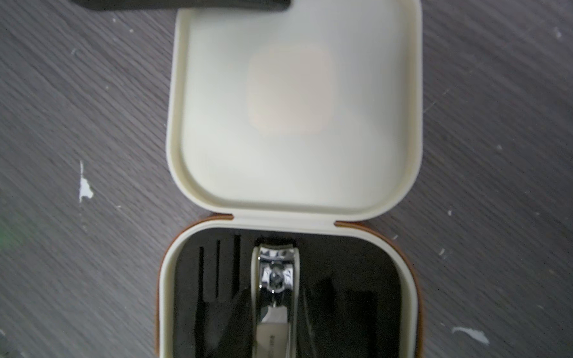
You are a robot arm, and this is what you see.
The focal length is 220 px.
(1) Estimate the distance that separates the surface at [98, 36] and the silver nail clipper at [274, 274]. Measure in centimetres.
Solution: Roughly 13.8 centimeters
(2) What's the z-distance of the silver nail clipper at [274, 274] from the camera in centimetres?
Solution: Roughly 8.2 centimeters
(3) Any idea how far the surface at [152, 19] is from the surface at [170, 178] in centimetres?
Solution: Roughly 7.3 centimeters
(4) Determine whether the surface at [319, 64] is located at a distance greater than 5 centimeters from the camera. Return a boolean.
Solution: True
